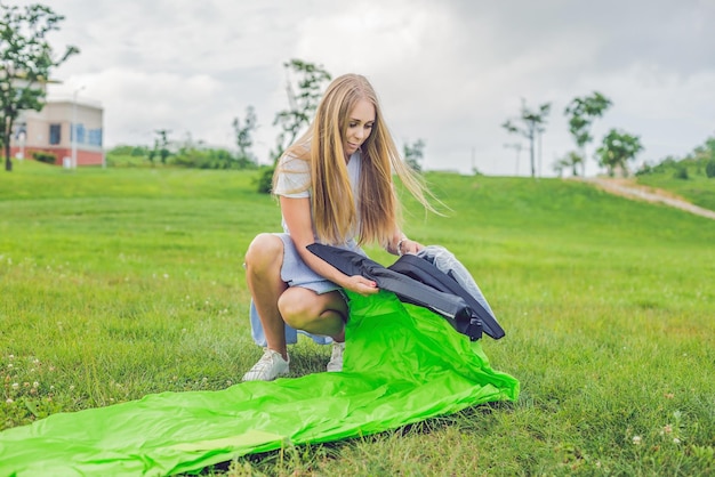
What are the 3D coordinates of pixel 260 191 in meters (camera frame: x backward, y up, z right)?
(-29.72, 2.08, -4.23)

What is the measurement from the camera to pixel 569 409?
113 inches

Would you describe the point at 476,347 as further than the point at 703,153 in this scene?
No

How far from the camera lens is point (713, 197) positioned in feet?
80.3

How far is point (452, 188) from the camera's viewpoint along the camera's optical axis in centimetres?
3053

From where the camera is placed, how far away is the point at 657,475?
2.29m

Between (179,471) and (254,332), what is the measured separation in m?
1.39

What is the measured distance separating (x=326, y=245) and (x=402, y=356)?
2.13ft

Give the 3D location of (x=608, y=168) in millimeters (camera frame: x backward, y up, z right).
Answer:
(-33500, 3473, 12396)

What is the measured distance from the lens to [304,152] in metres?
3.38

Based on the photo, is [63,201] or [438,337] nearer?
[438,337]

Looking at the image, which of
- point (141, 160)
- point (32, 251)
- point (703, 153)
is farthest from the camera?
point (141, 160)

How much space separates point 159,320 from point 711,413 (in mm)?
3206

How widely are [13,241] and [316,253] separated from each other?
7.59 metres

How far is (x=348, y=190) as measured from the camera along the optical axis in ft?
11.0

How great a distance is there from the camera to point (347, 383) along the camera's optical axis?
3.16m

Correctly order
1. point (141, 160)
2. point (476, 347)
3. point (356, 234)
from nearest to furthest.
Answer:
point (476, 347), point (356, 234), point (141, 160)

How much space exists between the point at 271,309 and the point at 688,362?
7.59ft

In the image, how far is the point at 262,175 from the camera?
30406mm

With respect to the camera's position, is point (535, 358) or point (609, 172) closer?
point (535, 358)

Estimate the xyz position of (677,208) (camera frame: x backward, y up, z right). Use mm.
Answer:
(-25391, 1134, 12007)

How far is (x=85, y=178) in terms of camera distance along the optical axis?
1134 inches

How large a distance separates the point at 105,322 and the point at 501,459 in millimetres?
2815
